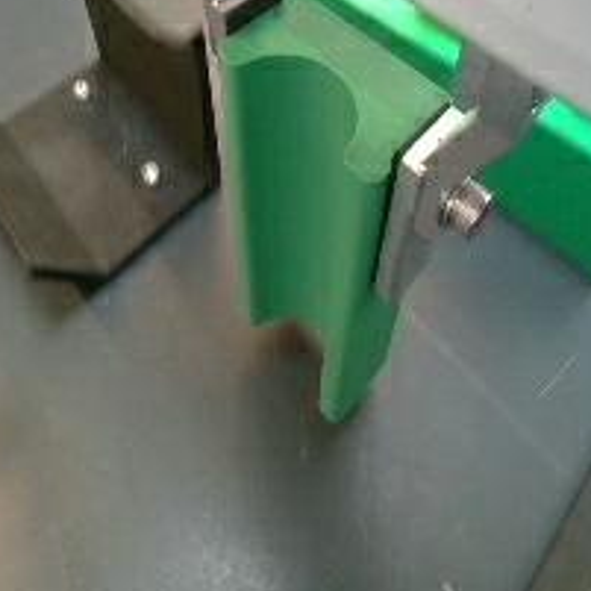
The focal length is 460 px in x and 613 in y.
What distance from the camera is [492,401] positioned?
21.3cm

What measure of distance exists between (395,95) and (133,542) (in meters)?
0.16

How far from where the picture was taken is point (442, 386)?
0.22 metres

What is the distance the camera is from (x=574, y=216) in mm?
233

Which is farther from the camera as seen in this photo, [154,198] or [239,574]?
[154,198]

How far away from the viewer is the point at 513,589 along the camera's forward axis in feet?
0.59

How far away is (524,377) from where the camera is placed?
219 millimetres

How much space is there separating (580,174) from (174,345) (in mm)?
204

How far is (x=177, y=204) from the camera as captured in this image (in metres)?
0.25

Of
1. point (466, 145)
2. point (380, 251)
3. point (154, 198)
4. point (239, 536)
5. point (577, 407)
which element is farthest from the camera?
point (154, 198)

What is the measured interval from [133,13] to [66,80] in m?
0.08

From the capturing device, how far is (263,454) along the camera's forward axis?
7.90 inches

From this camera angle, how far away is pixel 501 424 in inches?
8.21

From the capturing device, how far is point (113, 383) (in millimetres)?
213

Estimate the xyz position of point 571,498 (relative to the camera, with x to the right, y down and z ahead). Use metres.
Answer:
(0.117, 0.064, 0.196)

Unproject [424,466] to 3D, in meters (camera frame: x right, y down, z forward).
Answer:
(0.056, 0.055, 0.200)

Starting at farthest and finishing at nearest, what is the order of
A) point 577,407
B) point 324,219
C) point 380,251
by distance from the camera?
point 577,407 → point 324,219 → point 380,251

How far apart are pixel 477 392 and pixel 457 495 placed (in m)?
0.04

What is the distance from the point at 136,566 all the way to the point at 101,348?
0.259ft

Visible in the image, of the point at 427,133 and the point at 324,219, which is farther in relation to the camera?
the point at 324,219

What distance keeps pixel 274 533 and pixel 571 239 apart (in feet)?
0.61

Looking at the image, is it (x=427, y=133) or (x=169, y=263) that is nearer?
(x=427, y=133)

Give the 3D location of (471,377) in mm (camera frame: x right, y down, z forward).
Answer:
(83, 29, 218)
